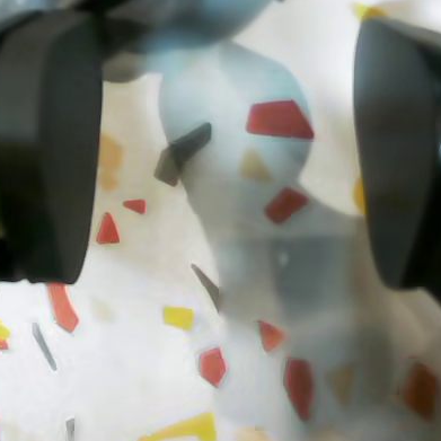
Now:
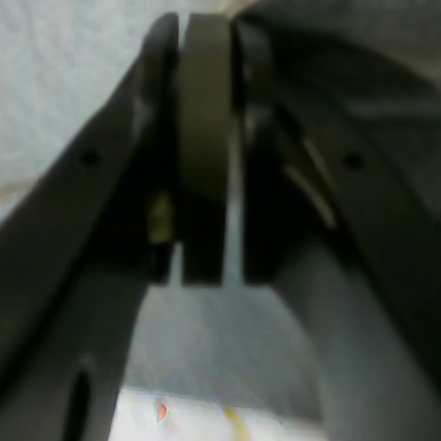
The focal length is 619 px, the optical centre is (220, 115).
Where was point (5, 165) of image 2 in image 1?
out of view
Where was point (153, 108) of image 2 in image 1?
on the gripper
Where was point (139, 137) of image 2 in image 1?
on the gripper
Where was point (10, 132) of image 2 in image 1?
out of view
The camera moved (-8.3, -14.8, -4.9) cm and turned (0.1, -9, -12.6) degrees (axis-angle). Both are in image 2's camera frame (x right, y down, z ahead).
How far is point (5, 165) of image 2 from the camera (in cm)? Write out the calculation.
In image 1: out of view, so can't triangulate
Depth by eye ≈ 32.8 cm
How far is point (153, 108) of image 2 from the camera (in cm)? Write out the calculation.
In image 1: it moves with the camera, so can't triangulate
Depth by eye ≈ 9.3 cm
